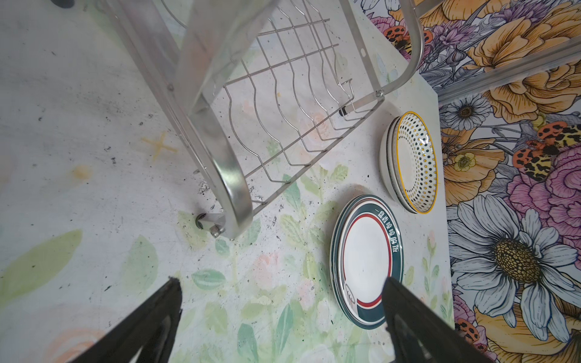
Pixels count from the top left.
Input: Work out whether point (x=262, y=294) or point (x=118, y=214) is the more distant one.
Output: Point (x=262, y=294) lies farther out.
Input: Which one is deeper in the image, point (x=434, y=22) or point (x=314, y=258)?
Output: Point (x=434, y=22), by depth.
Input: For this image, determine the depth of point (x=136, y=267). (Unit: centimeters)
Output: Depth: 18.4 centimetres.
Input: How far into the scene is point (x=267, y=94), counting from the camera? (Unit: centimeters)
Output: 29.0 centimetres from the camera.
